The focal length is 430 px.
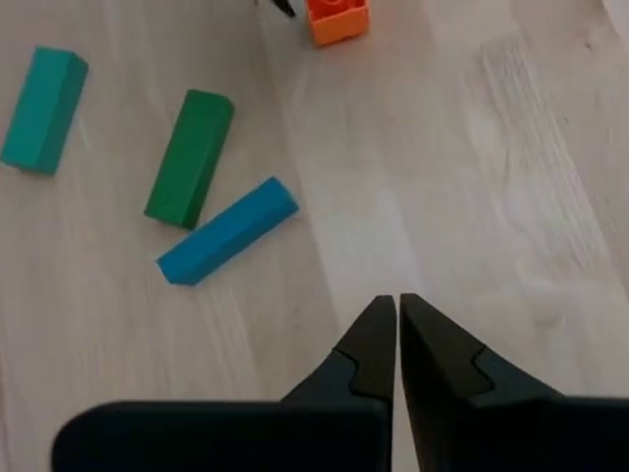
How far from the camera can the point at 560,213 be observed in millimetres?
205

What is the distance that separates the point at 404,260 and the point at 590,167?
107mm

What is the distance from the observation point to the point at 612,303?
0.633ft

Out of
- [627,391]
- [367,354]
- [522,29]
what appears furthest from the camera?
[522,29]

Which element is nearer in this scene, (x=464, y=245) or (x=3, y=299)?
(x=464, y=245)

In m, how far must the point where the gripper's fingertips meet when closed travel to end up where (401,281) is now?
0.11

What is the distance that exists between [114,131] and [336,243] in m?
0.15

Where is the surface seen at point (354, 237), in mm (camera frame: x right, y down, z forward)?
(22, 1, 223)

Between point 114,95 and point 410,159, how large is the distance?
18.1cm

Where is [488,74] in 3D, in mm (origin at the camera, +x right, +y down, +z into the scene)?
(95, -89, 226)

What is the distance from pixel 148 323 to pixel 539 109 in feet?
0.78

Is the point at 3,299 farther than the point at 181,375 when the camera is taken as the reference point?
Yes

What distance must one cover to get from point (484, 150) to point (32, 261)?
26.0 cm

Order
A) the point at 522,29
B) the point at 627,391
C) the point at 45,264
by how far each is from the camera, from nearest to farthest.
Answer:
the point at 627,391 < the point at 522,29 < the point at 45,264

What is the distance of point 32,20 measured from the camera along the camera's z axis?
288mm

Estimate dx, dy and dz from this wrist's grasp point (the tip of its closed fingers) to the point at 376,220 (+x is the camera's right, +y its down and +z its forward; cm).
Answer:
(1.2, -2.7, 11.5)

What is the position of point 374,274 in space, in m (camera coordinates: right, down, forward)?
(0.031, 0.020, 0.218)

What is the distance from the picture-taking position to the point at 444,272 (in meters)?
0.21

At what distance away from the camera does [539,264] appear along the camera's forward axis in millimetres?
203

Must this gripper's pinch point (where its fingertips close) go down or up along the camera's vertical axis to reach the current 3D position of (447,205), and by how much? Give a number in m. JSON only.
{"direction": "up", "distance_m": 0.035}

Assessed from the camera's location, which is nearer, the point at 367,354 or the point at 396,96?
the point at 367,354

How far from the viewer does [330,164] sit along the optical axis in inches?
9.18

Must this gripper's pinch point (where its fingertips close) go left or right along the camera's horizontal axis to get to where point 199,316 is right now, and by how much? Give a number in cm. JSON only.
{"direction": "left", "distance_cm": 8.1}

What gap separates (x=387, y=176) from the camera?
22.6 centimetres

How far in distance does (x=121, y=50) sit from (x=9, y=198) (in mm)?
110

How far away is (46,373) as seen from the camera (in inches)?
9.53

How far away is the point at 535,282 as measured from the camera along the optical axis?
20.2 centimetres
